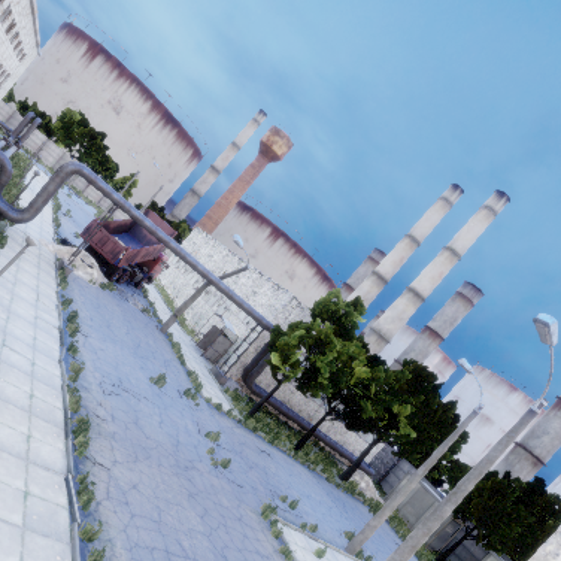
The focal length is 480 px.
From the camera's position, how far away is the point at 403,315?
54.6 metres

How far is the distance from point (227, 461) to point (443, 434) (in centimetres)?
2011

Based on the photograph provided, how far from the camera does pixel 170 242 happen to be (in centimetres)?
2770

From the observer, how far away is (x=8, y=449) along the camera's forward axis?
31.5ft

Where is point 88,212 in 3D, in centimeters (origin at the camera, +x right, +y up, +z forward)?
(-2642, 898, 6573)

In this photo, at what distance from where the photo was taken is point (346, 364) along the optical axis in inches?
1209

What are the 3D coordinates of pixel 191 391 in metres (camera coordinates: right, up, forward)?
(-4.74, -5.99, 24.65)

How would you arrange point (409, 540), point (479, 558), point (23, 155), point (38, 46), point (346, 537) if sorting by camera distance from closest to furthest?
1. point (409, 540)
2. point (346, 537)
3. point (479, 558)
4. point (38, 46)
5. point (23, 155)

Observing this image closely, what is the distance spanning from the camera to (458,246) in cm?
5547

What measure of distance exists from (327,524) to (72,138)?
251 feet

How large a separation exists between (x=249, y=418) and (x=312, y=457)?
21.9ft

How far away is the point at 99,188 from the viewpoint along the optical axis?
25356 millimetres

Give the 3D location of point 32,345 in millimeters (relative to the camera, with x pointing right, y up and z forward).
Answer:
(-8126, -2164, 15046)

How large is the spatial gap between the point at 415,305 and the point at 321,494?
32823 mm

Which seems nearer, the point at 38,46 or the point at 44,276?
the point at 44,276

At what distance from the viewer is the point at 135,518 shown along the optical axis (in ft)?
35.3

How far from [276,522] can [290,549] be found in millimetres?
1005

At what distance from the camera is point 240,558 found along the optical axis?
12844 mm

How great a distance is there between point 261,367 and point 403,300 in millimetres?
27132

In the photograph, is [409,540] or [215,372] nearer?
[409,540]

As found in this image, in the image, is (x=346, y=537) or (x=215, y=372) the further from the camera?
(x=215, y=372)

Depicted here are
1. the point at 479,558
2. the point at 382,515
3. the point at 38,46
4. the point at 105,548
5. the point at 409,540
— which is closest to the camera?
the point at 105,548

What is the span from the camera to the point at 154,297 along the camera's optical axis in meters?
43.1
